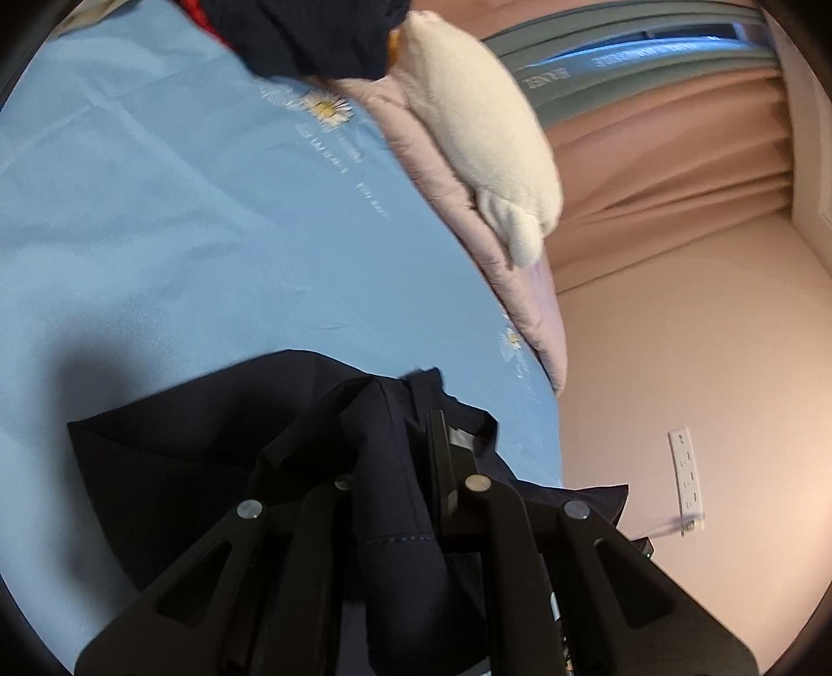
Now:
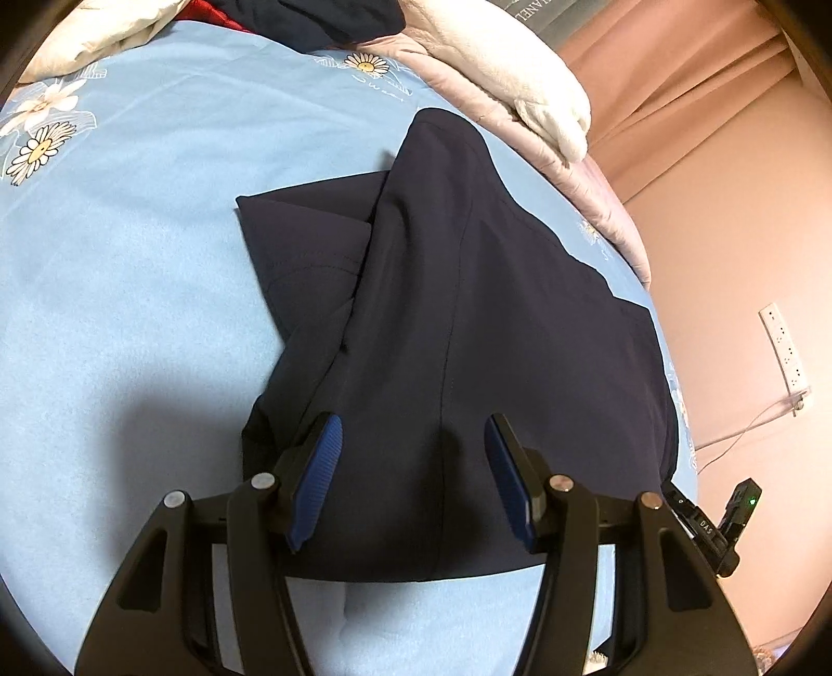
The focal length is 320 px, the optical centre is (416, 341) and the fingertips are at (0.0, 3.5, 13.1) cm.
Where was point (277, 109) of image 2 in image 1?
[160, 198]
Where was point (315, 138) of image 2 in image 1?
[185, 264]
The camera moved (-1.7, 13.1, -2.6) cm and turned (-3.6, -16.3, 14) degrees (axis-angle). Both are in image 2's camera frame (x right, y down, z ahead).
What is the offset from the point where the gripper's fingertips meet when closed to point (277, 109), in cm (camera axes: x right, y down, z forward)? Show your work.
Same point in image 1: (160, 198)
Lens distortion: too large to triangulate
Depth ~ 18.5 cm
Right of the camera ~ -10.9 cm
Down from the camera ~ -18.3 cm
From the fingertips = (right, down, depth) - fingertips = (-10.9, -18.3, 18.5) - (0.0, 3.5, 13.1) = (-10.9, -21.8, 5.4) cm
If I closed now, would that point be between the fingertips? no
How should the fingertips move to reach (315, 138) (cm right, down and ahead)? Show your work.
Same point in image 1: (185, 264)
Lens distortion: too large to triangulate
Depth ~ 19.8 cm
Right of the camera ~ -7.7 cm
Down from the camera ~ -15.4 cm
From the fingertips = (right, down, depth) - fingertips = (-7.7, -15.4, 19.8) - (0.0, 3.5, 13.1) = (-7.7, -18.9, 6.7) cm
If I closed now, would that point be between the fingertips? no
